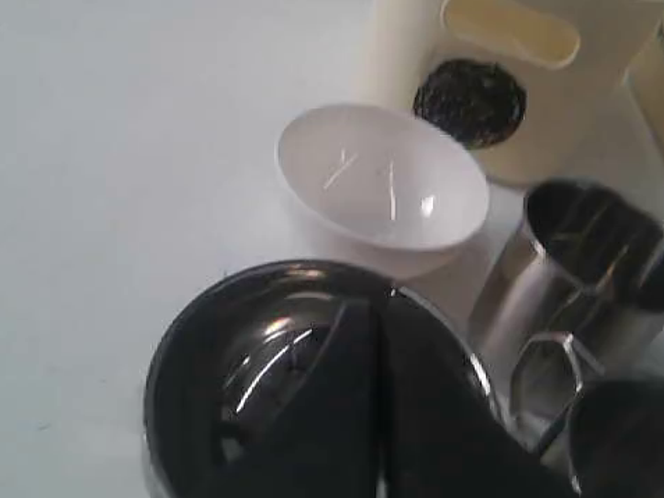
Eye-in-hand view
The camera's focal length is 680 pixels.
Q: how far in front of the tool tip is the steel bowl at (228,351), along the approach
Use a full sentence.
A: For the fingertips to be even with the steel bowl at (228,351), the arm must advance 10.7 cm.
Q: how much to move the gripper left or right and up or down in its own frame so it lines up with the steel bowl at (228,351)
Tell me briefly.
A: You'd move 5.2 cm to the left and 7.7 cm down.
